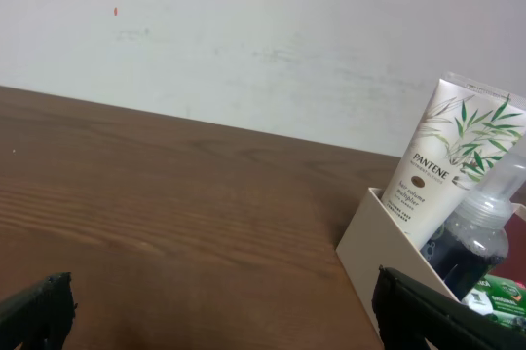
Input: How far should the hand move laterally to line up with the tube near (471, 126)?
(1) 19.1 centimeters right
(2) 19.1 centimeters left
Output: 1
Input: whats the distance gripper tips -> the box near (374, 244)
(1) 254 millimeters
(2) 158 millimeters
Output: 1
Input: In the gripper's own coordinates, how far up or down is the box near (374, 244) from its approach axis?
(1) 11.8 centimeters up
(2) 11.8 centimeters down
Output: 2
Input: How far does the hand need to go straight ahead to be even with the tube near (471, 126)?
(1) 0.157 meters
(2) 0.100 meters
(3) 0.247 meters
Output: 1
